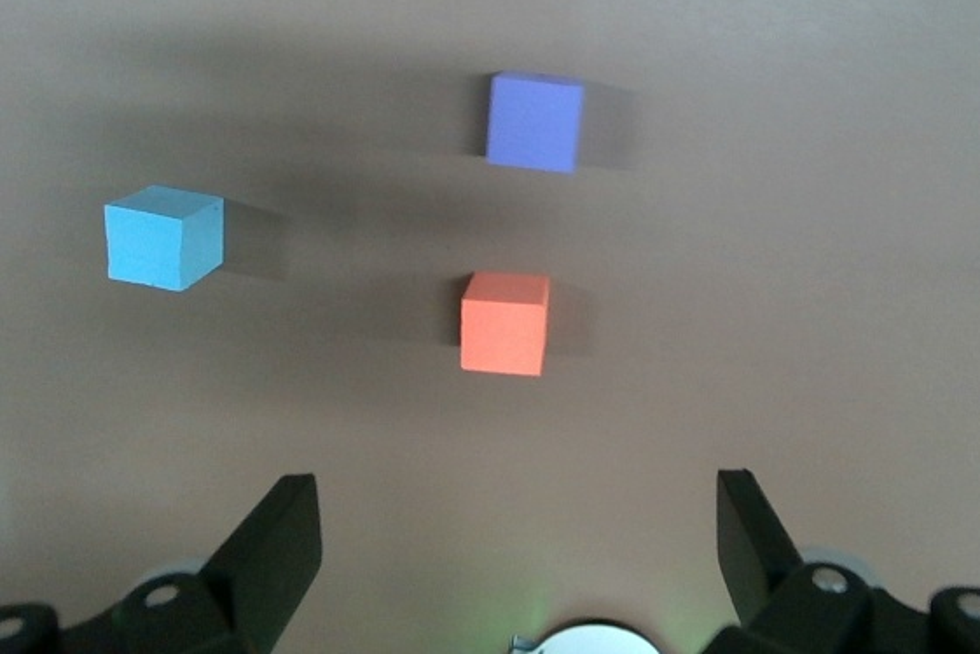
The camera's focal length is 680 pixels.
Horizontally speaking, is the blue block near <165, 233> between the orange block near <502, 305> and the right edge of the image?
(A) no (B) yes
(A)

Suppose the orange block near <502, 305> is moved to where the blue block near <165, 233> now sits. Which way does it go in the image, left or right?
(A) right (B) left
(B)

